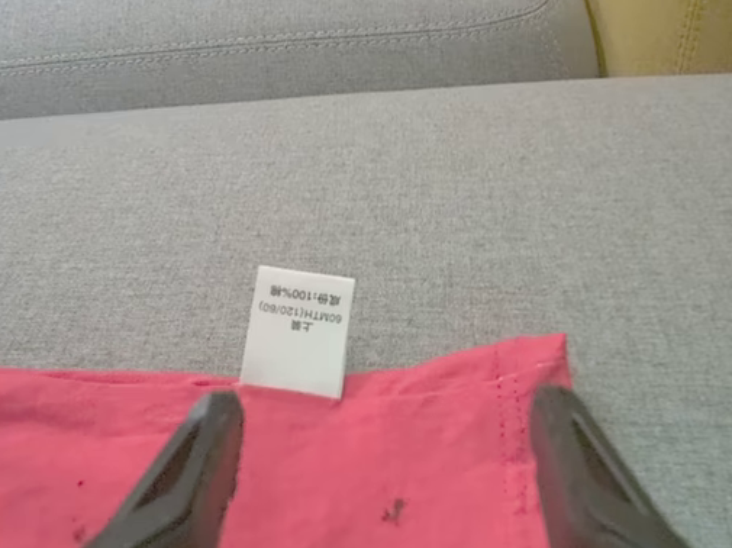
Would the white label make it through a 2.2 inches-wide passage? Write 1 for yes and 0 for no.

1

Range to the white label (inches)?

~7.7 inches

